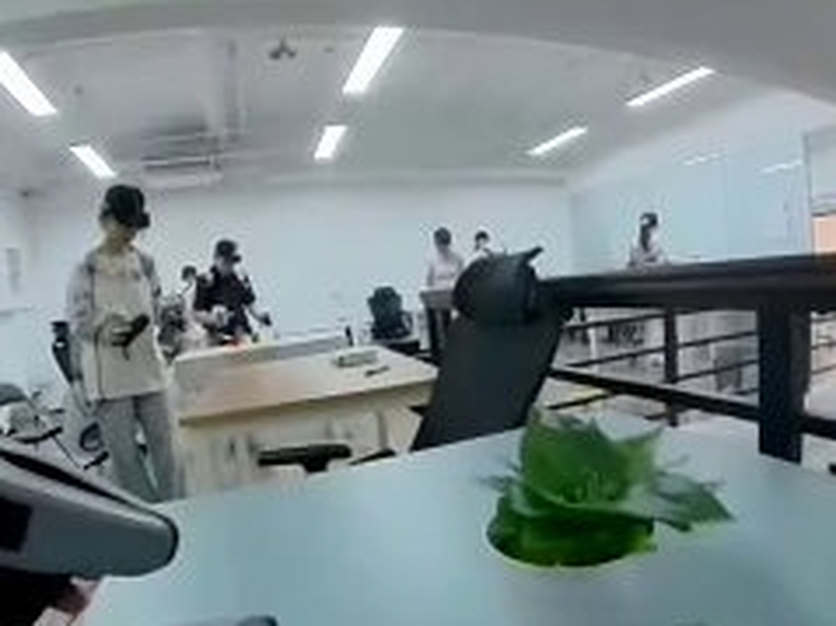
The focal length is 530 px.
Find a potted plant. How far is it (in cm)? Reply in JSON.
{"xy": [592, 498], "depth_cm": 29.9}
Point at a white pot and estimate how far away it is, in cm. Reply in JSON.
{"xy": [568, 613], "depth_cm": 29.2}
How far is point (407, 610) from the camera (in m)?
0.409
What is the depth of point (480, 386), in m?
1.172
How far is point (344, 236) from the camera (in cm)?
609.1
